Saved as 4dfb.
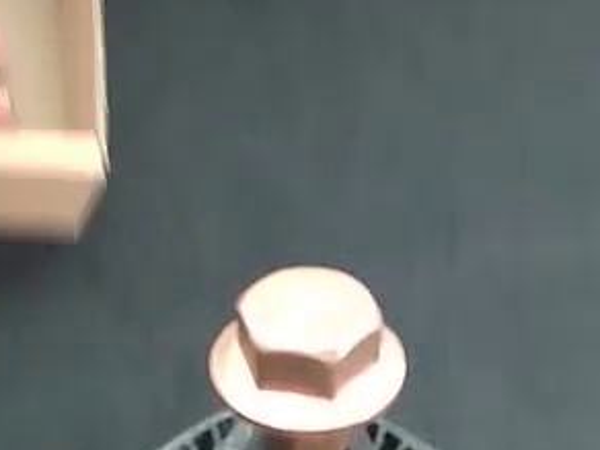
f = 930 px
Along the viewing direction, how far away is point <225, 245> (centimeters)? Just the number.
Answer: 29.0
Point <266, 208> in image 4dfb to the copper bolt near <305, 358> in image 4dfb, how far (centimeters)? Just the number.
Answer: 19.8
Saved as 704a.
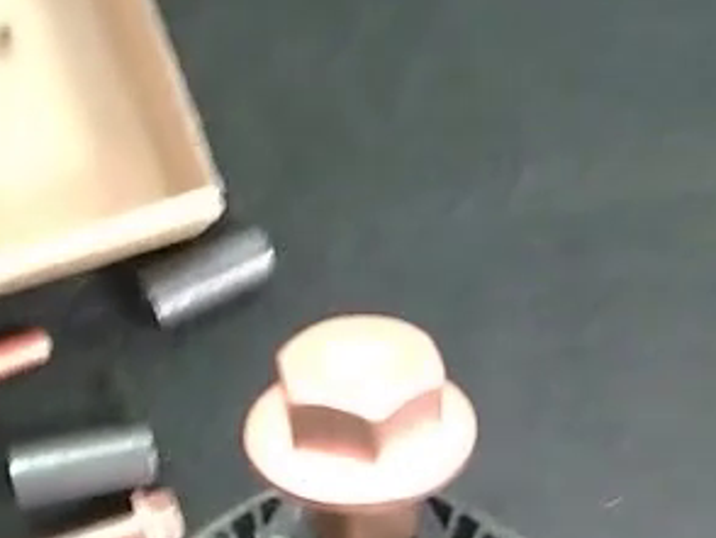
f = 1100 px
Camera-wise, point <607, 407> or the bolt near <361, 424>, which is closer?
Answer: bolt near <361, 424>
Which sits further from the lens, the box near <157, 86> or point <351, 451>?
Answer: box near <157, 86>
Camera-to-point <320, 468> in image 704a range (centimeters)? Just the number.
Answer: 11.1
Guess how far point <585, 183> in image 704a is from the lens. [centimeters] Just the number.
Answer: 35.2
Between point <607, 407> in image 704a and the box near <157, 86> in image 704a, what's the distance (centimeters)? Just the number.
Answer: 16.2
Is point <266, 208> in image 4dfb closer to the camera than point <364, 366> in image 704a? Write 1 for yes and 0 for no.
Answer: 0
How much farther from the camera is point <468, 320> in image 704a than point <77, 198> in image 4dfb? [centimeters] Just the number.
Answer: 6.6
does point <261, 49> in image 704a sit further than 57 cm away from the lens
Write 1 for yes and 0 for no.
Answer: 0
